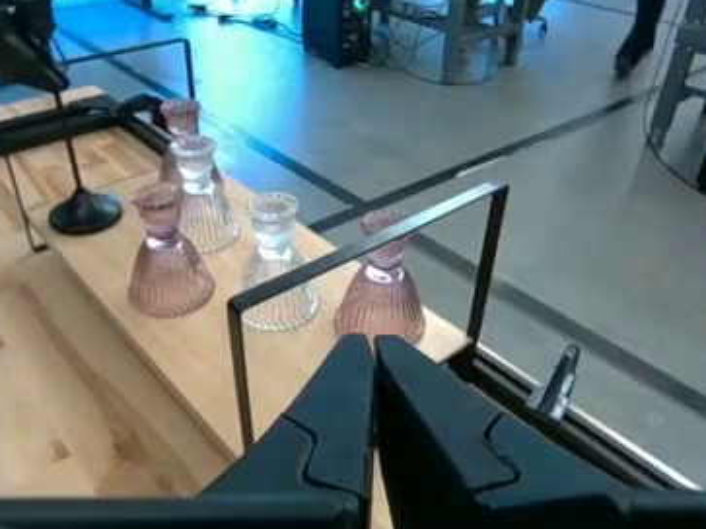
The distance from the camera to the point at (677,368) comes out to 1.86 m.
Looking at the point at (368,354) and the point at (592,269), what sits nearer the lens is the point at (368,354).
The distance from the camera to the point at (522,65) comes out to 4.09 m.
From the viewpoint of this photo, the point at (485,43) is 4.01 m away.
